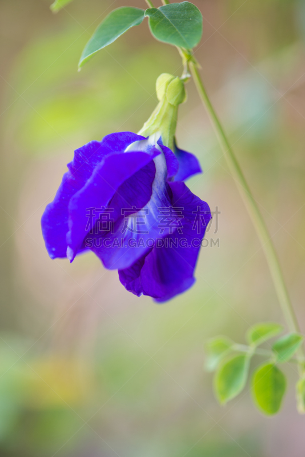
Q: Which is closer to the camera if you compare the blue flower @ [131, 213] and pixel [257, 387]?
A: blue flower @ [131, 213]
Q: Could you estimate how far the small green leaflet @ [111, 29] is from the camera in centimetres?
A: 12.0
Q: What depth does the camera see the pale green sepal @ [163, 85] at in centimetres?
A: 13.5
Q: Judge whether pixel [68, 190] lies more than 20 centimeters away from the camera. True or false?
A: False
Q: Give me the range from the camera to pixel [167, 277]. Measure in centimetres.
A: 12.8
